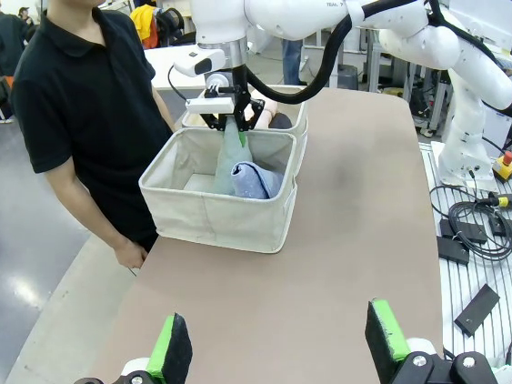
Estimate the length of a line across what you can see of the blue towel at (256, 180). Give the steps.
Physical size ≈ 5.6 cm
Endpoints: (252, 198), (259, 167)
Size in the image = √((259 − 252)² + (198 − 167)²) = 32 px
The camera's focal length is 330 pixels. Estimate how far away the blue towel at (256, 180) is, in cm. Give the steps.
Depth = focal length × physical size / size in the image = 330 × 5.6 / 32 = 57.7 cm
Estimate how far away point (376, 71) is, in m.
2.15
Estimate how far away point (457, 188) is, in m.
0.91
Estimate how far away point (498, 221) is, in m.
0.78
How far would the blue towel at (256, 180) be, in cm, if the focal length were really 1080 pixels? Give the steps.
Depth = focal length × physical size / size in the image = 1080 × 5.6 / 32 = 189.0 cm
